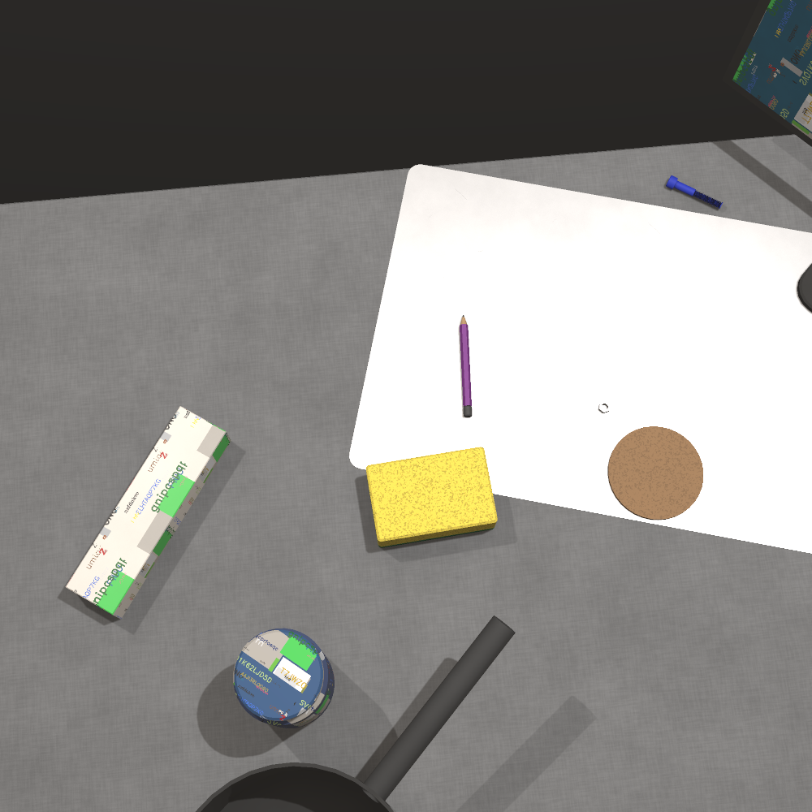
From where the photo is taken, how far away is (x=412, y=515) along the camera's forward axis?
45.10 inches

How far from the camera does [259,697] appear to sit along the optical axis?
3.336ft

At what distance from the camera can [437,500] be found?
1.149m

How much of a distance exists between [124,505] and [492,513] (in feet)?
1.083

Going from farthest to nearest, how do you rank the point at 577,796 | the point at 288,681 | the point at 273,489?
the point at 273,489 → the point at 577,796 → the point at 288,681

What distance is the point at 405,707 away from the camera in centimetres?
113.9

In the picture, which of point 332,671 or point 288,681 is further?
point 332,671

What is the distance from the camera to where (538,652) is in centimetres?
115.2

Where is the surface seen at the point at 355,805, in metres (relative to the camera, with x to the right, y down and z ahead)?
(-0.044, 0.347, 1.112)

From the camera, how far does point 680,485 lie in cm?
118.8

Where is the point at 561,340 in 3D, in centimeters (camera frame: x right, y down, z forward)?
(14.9, -6.3, 123.0)

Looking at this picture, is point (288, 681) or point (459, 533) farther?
point (459, 533)

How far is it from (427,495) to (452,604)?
0.338 ft

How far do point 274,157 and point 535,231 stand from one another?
675 mm

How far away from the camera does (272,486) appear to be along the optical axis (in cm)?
119.2

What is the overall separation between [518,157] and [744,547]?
2.926 feet

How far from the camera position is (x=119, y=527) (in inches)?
45.06
